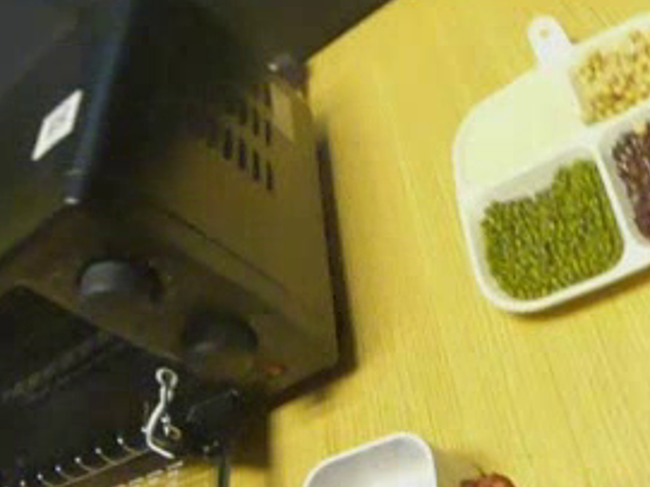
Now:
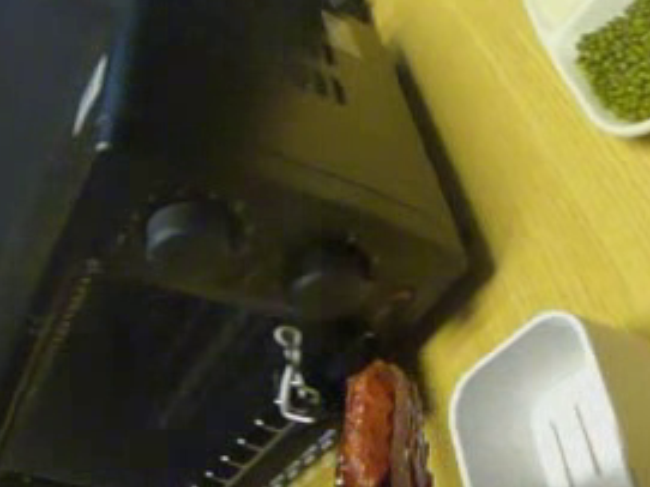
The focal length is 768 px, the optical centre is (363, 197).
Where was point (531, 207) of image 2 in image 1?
[401, 325]
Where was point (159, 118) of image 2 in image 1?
[121, 180]
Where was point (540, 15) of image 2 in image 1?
[463, 169]
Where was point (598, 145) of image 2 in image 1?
[474, 301]
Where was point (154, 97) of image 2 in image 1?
[121, 157]
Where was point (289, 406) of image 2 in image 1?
[152, 437]
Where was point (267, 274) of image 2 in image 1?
[169, 330]
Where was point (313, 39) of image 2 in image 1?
[257, 113]
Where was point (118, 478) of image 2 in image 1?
out of view
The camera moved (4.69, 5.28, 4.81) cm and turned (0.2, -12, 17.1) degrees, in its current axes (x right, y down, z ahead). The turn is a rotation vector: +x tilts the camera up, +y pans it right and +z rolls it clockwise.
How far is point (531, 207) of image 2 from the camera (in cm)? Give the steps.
In image 1: (401, 325)
Lens distortion: too large to triangulate
Depth by eye ≈ 35.0 cm
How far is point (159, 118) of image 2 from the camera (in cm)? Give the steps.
In image 1: (121, 180)
Lens distortion: too large to triangulate
Depth by eye ≈ 29.7 cm
